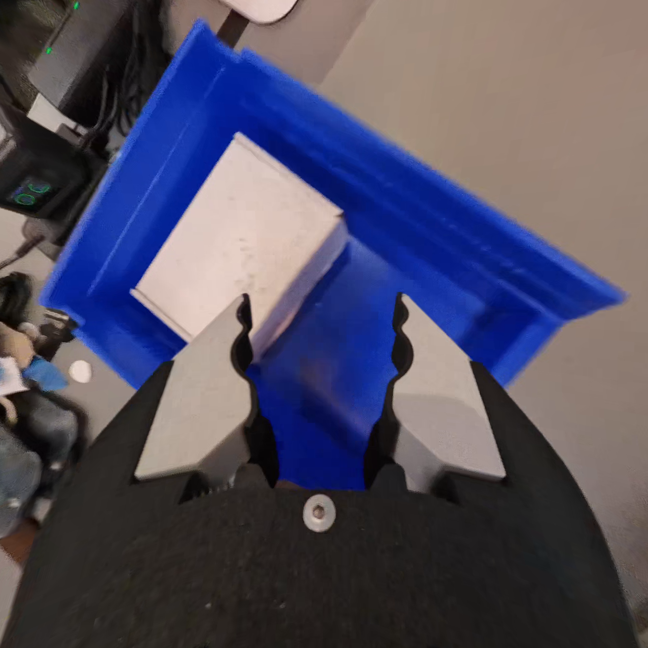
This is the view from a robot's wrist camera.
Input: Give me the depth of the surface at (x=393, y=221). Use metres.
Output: Roughly 0.213 metres
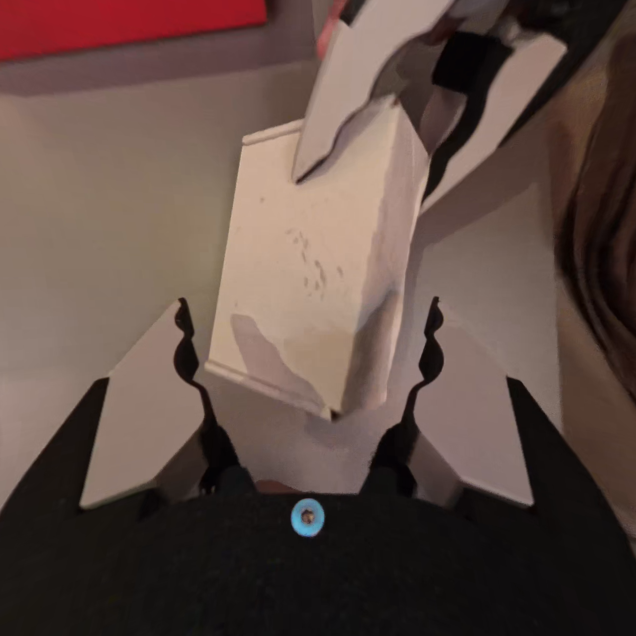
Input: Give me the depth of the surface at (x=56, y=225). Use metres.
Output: Roughly 0.236 metres
